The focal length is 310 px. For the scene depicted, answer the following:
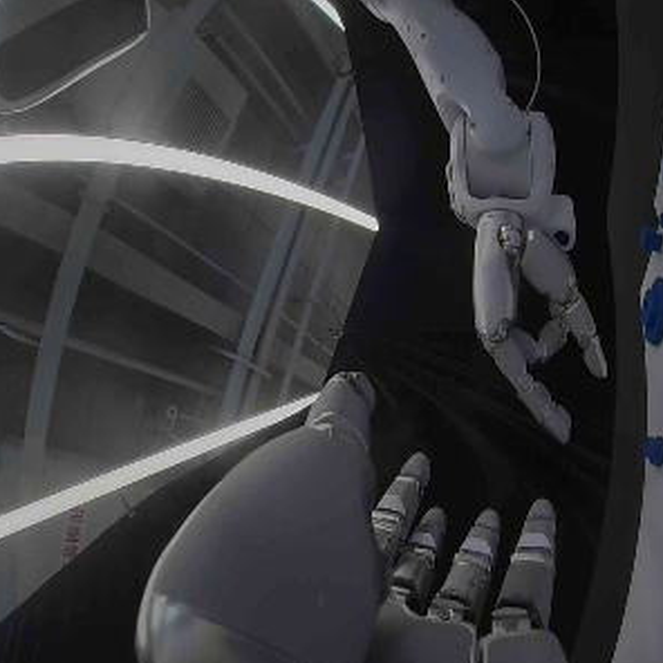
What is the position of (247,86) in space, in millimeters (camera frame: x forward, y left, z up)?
(2665, 776, 1960)

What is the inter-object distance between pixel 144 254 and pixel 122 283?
0.817 feet

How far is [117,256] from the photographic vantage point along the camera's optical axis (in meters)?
1.872

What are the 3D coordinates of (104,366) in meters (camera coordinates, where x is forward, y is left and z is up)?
(1.885, 1.681, -0.135)

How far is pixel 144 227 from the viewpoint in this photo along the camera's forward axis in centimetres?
203.7

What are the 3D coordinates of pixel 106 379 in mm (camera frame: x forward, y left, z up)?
(1912, 1692, -220)

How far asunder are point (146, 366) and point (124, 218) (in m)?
0.926

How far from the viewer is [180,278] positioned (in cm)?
232.9

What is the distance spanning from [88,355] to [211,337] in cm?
105.2

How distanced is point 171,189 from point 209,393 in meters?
1.440

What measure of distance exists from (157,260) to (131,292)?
0.294m

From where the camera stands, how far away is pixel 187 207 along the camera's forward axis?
2.307 meters

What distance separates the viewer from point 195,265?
7.999 feet

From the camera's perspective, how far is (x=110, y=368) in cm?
192.8

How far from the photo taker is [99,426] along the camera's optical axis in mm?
1890

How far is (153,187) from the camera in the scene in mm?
2054

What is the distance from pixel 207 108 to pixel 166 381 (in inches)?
75.19

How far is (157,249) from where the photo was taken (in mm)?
2152
